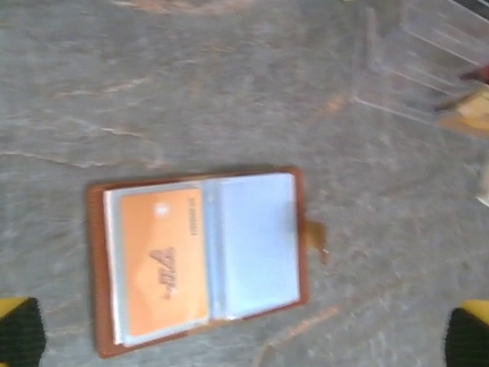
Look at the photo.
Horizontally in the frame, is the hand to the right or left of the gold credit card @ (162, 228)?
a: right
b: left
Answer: a
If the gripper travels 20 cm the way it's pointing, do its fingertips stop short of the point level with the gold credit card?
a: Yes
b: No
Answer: b
